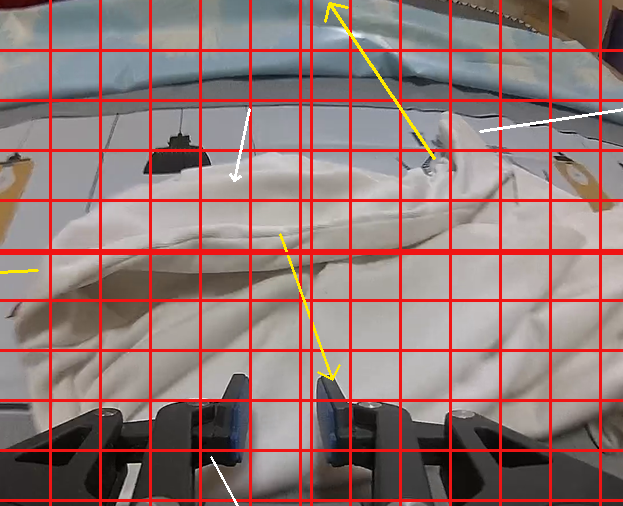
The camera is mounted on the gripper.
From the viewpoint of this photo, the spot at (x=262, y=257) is 0.22 meters away.
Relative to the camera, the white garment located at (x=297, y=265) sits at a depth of 0.23 meters.
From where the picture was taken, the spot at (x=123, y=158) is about 0.33 meters away.
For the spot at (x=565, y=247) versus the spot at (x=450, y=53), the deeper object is the spot at (x=450, y=53).
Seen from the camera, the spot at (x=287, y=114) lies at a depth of 0.42 meters.
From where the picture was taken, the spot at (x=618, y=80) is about 0.75 meters away.
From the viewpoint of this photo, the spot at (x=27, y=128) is 0.36 meters away.
